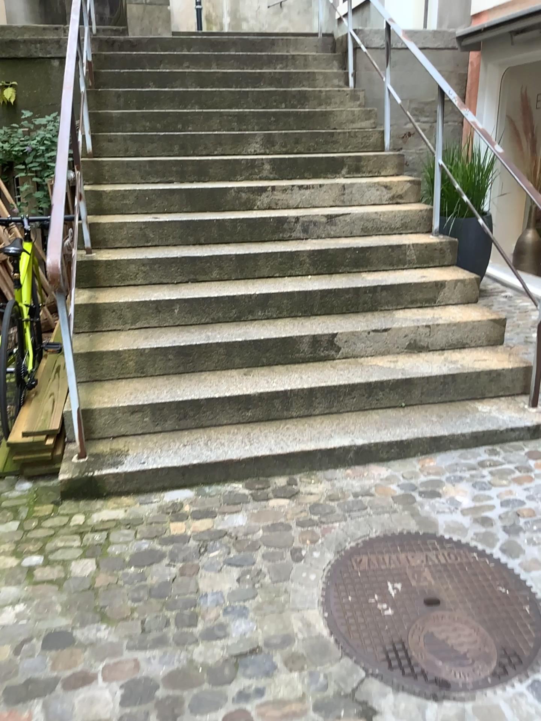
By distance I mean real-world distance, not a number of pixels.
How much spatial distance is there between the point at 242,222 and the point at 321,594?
255 cm

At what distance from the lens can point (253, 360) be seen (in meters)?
3.20

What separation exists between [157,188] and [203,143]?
73 cm

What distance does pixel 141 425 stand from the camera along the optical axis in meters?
2.83

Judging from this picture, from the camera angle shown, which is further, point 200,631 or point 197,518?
point 197,518

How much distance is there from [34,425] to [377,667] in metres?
1.78

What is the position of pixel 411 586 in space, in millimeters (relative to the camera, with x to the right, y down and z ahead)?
(491, 807, 2074)

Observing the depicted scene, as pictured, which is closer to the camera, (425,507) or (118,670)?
(118,670)

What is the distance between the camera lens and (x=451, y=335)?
3.33 metres

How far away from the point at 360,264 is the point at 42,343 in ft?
6.35

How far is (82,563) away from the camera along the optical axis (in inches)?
86.1

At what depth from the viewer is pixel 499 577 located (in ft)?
6.86

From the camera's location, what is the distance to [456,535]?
232 cm

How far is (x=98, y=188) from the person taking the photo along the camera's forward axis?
158 inches

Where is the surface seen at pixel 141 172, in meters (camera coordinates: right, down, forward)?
(-0.90, -1.27, 4.22)

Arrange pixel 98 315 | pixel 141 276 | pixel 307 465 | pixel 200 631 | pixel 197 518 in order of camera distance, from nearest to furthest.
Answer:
pixel 200 631 → pixel 197 518 → pixel 307 465 → pixel 98 315 → pixel 141 276

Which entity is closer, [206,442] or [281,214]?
[206,442]

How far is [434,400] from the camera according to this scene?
3.09 meters

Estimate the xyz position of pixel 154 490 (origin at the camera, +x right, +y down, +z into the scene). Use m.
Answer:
(-0.49, 0.59, 2.59)

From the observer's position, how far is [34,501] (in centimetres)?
253

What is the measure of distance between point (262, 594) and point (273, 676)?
0.33m

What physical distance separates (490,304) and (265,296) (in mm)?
1338

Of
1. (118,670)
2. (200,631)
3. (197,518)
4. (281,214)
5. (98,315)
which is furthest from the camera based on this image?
(281,214)
